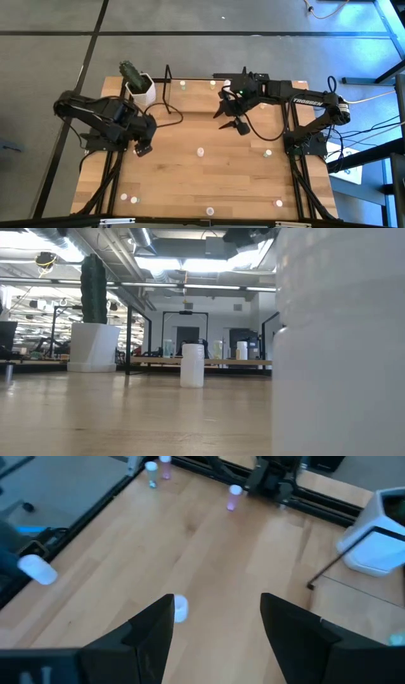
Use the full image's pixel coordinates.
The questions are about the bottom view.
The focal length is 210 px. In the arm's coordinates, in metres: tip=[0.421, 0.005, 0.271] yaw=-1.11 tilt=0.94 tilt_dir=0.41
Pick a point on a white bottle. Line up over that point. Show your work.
White bottle: at (180, 608)
Going straight down, the gripper lands at: (195, 669)
Offset right in the picture ≈ -0.030 m
Offset up in the picture ≈ 0.082 m
Picture right, in the arm's axes = (cos(yaw), sin(yaw)) = (cos(-1.11), sin(-1.11)) = (0.445, -0.896)
Picture up, in the arm's axes = (-sin(yaw), cos(yaw)) = (0.896, 0.445)
Move = offset right × picture right + offset up × picture up = -0.030 × (0.445, -0.896) + 0.082 × (0.896, 0.445) = (0.060, 0.063) m
Goal = tip + move = (0.421, 0.005) + (0.060, 0.063) = (0.481, 0.068) m
Length of the move = √(0.060² + 0.063²) = 0.087 m
Lined up before the move (within 0.02 m)? 0.087 ≥ 0.02, so no
